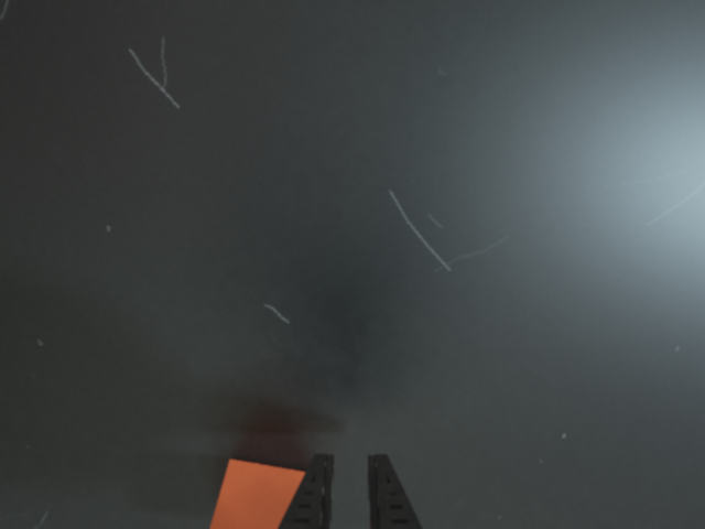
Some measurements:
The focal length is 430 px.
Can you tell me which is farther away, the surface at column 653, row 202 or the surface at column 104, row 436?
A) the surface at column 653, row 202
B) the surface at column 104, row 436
B) the surface at column 104, row 436
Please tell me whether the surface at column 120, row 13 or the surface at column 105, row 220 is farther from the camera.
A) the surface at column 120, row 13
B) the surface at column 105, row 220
B) the surface at column 105, row 220
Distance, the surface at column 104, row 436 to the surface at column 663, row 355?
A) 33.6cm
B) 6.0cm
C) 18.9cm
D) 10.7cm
C) 18.9cm
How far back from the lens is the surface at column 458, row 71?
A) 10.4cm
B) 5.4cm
A) 10.4cm
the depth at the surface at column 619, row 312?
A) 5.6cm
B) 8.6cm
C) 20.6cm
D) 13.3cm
D) 13.3cm
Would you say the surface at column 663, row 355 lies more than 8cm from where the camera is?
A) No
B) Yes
B) Yes
